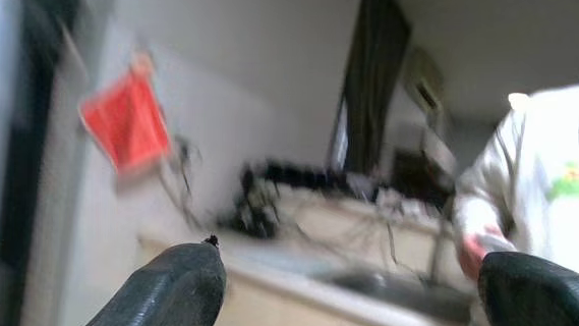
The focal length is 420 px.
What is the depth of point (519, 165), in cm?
68.5
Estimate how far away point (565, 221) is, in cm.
61.5
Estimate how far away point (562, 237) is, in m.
0.61
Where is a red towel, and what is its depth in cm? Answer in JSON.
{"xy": [122, 116], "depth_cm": 101.1}
